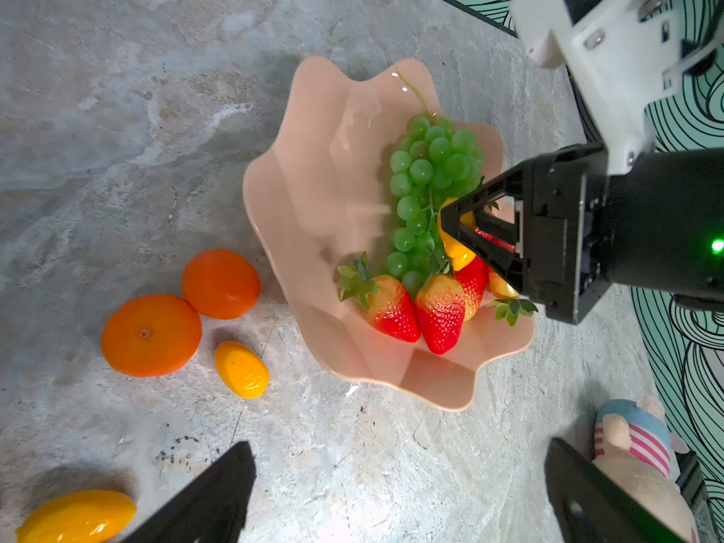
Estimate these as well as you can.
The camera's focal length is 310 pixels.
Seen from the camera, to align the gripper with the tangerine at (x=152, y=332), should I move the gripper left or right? left
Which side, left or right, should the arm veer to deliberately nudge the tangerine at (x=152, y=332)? left
